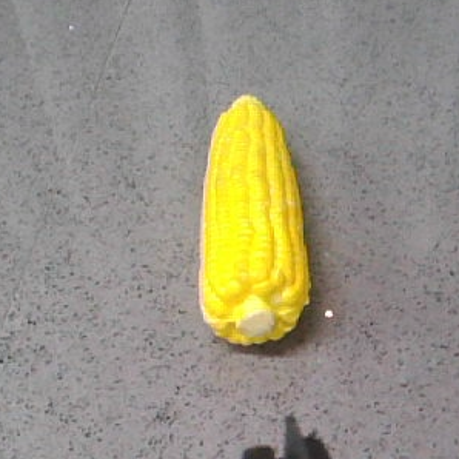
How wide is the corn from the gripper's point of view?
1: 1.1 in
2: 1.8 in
2
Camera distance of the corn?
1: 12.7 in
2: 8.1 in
1
